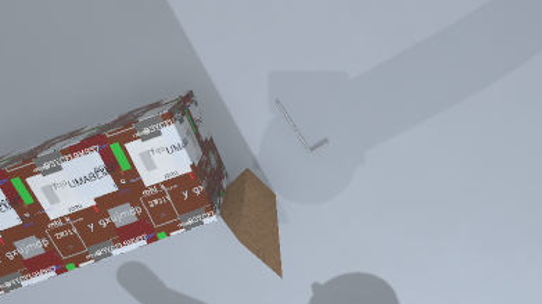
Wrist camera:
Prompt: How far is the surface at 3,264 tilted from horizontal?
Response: ~0°

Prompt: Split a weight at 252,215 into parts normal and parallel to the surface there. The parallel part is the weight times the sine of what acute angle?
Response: ~90°

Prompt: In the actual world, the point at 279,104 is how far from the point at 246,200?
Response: ~10.6 centimeters

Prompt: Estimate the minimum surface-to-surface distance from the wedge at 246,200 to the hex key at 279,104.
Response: ~5.4 centimeters

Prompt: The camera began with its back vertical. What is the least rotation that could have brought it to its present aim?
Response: ~74°

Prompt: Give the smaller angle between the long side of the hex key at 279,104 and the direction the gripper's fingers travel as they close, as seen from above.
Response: ~60°

